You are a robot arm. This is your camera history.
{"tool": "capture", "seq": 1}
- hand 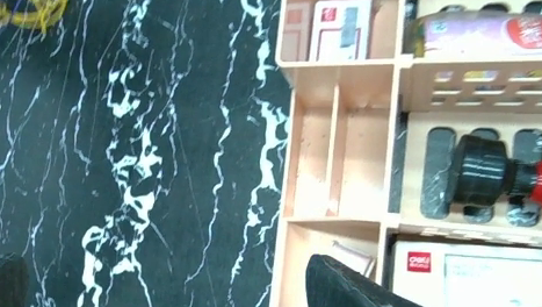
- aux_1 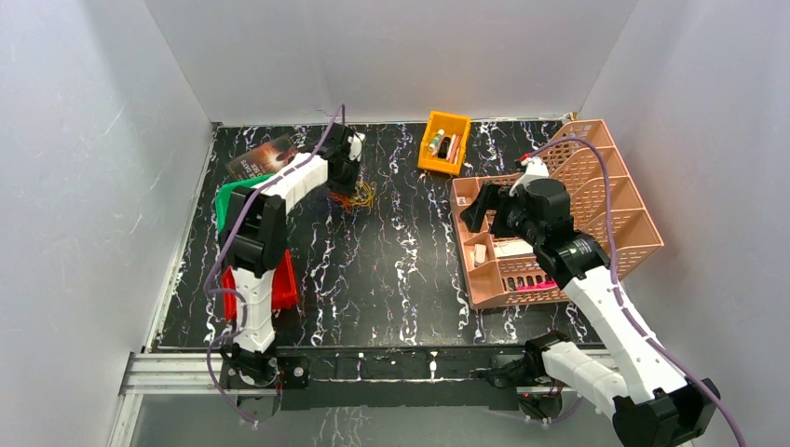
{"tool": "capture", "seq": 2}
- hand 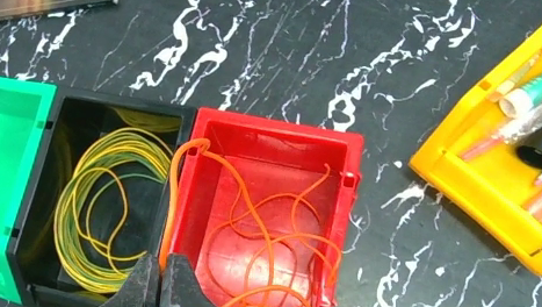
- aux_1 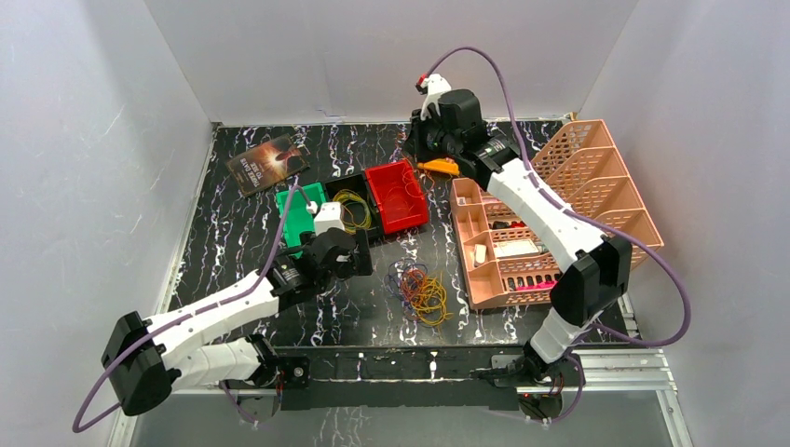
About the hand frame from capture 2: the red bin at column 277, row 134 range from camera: 0.369 metres
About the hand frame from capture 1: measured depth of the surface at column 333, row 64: 0.279 metres
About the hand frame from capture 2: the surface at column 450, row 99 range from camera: 0.449 metres
